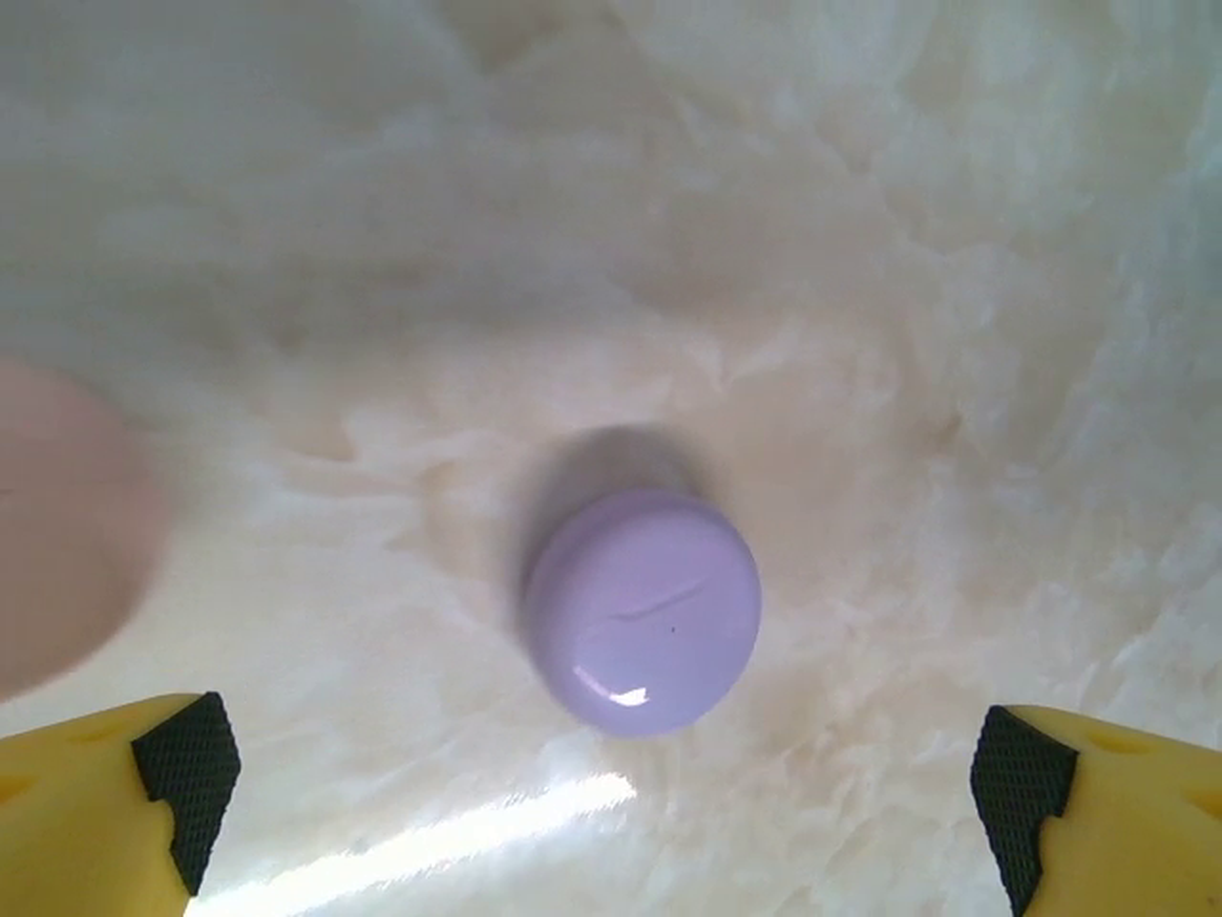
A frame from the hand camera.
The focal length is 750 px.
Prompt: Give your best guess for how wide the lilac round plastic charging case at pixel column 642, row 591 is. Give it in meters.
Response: 0.05

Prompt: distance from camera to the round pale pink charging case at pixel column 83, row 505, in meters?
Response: 0.12

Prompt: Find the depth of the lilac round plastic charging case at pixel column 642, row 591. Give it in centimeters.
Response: 14

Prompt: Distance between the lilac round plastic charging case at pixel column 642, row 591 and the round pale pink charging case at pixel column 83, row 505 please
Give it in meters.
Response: 0.09

